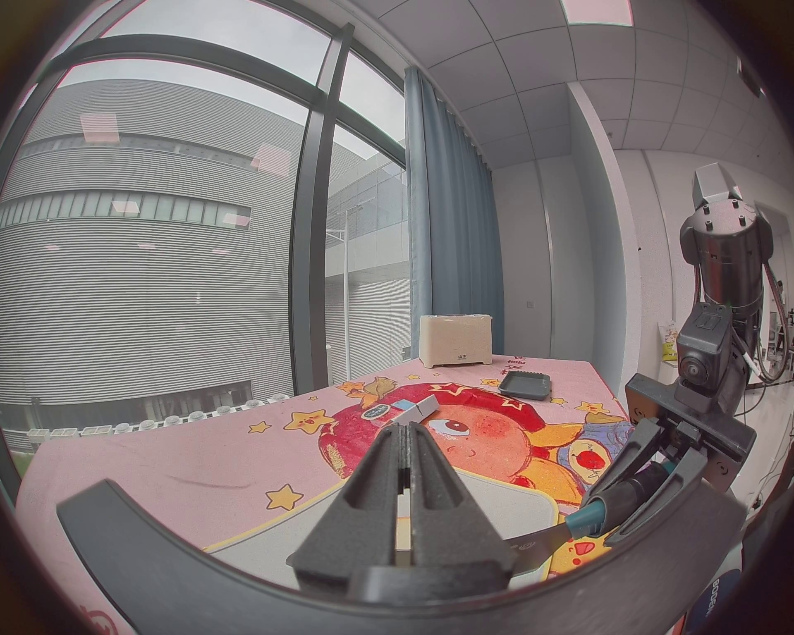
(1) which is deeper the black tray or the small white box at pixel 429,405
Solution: The black tray.
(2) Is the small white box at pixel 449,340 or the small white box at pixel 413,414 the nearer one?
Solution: The small white box at pixel 413,414.
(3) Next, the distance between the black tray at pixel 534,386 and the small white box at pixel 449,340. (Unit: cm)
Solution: 28.5 centimeters.
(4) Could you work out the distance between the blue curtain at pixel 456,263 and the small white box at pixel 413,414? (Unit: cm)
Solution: 101.6 centimeters.
